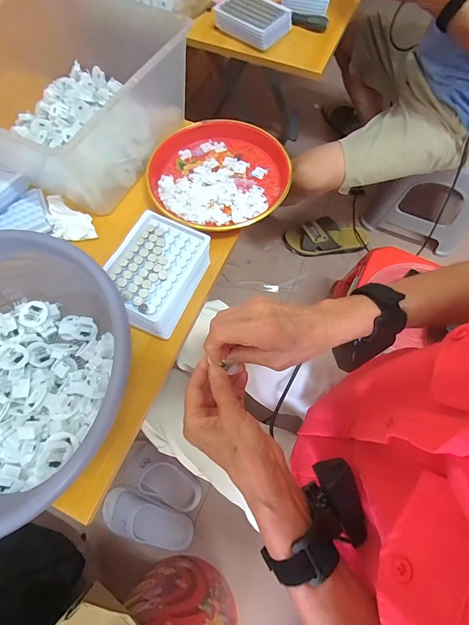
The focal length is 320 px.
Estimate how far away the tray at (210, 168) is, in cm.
50.3
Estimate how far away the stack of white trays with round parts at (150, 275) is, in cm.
41.2
